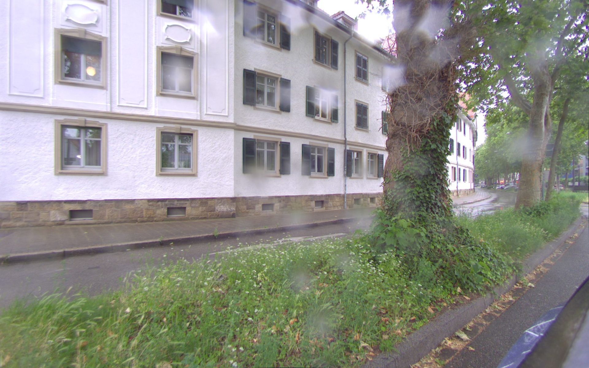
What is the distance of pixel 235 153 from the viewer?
13.1 m

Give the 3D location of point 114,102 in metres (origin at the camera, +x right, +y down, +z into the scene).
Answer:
(-6.38, -2.70, 11.04)

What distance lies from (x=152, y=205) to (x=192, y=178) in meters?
1.79

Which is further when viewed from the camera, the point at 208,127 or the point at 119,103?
the point at 208,127

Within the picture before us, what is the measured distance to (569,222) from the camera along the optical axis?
8.85 m

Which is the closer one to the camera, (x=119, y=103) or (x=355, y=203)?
(x=119, y=103)

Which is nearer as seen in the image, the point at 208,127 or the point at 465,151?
the point at 208,127

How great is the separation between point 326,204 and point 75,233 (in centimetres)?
1126

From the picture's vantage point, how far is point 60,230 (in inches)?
370

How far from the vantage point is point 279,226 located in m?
10.8

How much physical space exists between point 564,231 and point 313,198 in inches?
387

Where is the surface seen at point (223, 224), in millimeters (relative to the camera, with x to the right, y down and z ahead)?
(-2363, 1497, 10707)

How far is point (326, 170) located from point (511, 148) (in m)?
51.0

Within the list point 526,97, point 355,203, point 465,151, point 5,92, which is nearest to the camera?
point 5,92

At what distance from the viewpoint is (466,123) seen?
1587 inches

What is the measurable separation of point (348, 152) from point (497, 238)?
38.3ft

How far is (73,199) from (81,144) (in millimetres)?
1864

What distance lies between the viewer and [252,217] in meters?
12.8

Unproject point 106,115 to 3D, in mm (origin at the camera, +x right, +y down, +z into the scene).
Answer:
(-6560, -2234, 10873)

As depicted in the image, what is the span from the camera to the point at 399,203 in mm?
4792

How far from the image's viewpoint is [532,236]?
6715 millimetres

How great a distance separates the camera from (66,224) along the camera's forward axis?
10.4 m

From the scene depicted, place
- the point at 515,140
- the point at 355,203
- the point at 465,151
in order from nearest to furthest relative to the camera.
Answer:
the point at 355,203, the point at 465,151, the point at 515,140
